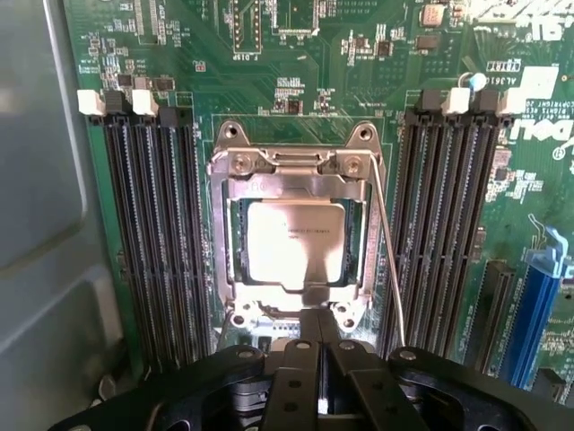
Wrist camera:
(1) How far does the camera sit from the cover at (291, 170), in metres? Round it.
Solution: 0.15 metres.
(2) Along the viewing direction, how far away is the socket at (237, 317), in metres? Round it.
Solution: 0.18 metres.
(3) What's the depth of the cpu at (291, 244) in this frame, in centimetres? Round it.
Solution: 16 centimetres.
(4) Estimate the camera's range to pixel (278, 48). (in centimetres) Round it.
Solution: 14 centimetres.
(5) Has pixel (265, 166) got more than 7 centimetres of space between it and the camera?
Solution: Yes.
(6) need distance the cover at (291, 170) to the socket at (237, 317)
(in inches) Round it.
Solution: 3 inches.
